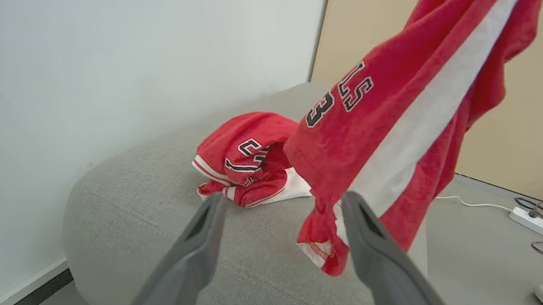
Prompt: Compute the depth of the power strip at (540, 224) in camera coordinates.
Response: About 106.7 cm.

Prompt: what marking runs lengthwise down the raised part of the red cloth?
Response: A wide white stripe runs down it.

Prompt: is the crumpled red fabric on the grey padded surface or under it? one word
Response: On

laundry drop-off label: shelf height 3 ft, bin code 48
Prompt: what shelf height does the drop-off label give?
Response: The label gives a shelf height of 3 ft.

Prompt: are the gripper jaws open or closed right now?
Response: The gripper is open, with its two fingers apart.

